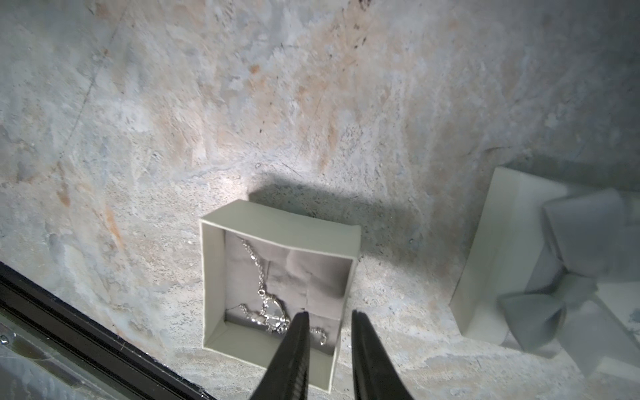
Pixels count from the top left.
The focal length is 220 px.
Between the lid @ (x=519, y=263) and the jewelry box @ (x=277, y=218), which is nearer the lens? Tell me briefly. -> The lid sits closer.
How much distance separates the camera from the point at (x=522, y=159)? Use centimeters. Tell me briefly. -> Its depth is about 9.9 centimetres.
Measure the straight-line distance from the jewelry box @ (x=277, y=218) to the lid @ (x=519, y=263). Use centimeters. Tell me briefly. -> Roughly 10.9 centimetres.
